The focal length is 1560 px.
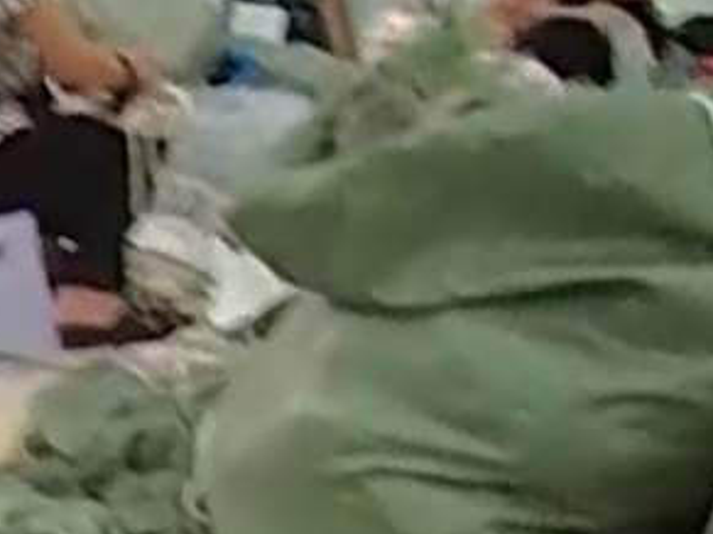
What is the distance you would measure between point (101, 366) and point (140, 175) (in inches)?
16.69

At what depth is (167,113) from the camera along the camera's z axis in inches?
111.23

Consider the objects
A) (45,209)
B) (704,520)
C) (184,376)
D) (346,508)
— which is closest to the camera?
(704,520)

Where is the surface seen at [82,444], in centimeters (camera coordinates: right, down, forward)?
(-39.2, 25.4, 220.0)

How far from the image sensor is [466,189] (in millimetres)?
1385

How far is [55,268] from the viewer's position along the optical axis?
9.279ft

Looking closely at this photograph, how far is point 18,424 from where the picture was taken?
2143mm

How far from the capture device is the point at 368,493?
1500mm

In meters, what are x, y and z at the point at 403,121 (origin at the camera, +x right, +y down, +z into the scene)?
(0.046, -0.147, 1.599)

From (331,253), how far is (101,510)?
654mm

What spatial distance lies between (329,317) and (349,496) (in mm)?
180

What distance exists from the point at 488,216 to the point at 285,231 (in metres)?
0.237

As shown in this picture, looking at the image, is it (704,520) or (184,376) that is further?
(184,376)

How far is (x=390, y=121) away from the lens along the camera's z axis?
1.612 meters

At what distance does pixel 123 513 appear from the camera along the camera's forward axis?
1.981 meters

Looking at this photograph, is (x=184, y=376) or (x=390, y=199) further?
(x=184, y=376)

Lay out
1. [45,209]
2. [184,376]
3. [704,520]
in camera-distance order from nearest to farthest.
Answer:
[704,520]
[184,376]
[45,209]

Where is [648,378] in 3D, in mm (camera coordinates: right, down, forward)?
(250, 97, 1383)

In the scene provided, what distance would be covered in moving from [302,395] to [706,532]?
1.421 ft

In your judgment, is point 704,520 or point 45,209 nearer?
point 704,520

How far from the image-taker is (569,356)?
4.752 ft

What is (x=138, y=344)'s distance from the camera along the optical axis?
105.14 inches

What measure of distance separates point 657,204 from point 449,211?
8.32 inches
